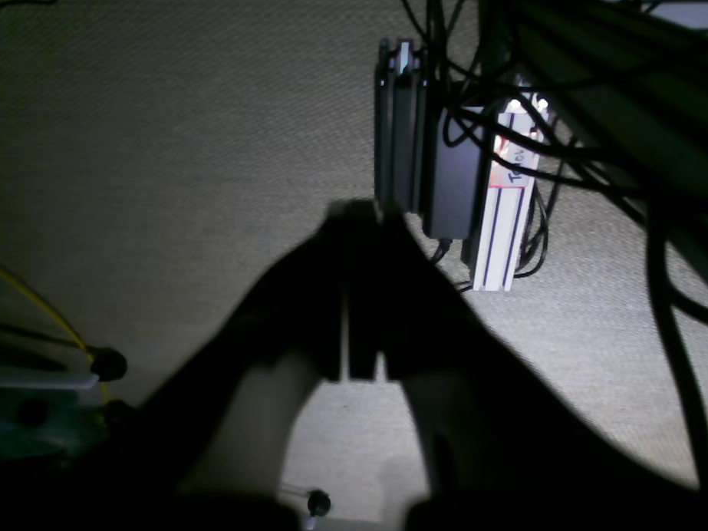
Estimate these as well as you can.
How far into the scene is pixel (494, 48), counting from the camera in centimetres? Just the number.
47.0
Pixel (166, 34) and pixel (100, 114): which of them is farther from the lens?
pixel (100, 114)
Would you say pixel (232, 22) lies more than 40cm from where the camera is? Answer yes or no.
Yes.
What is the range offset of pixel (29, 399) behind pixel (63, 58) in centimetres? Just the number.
59.0
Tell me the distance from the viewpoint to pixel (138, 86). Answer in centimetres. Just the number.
61.4
